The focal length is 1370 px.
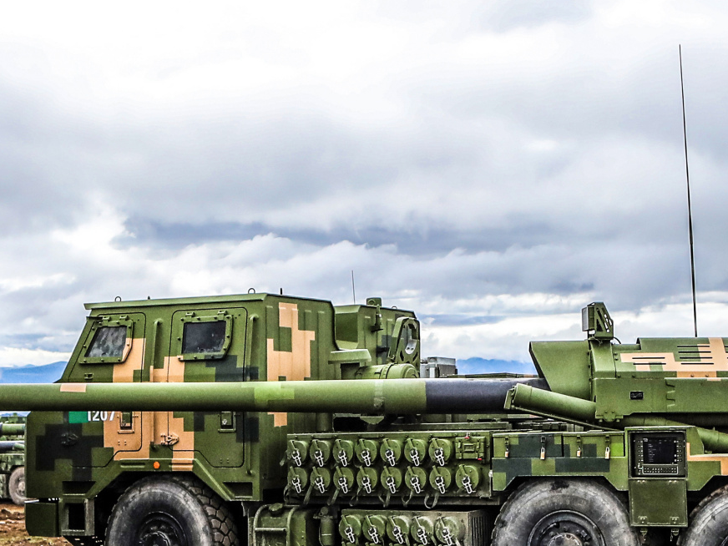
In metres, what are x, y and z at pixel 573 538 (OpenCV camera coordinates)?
(1.69, 2.18, 11.58)

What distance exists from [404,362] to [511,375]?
1.75m

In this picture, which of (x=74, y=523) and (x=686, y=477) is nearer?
(x=686, y=477)

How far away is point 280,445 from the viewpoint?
12948 mm

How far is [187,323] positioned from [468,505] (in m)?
3.20

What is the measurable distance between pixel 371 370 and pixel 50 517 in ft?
11.6

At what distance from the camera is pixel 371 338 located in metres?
14.5

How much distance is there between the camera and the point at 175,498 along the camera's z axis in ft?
42.2

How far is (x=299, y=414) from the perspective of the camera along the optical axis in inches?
508

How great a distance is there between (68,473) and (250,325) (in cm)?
236

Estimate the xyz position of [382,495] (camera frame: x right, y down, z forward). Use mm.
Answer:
(161, 1978, 12321)

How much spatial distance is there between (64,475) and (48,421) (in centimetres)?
57

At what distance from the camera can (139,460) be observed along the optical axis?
1304 cm

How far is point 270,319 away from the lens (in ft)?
43.0

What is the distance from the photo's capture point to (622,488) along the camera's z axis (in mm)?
11415

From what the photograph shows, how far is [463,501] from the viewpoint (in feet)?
39.6

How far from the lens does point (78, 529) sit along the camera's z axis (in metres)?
13.3

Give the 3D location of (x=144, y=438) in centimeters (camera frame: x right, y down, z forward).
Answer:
(-209, 159, 1303)

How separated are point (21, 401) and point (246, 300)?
2.39 metres
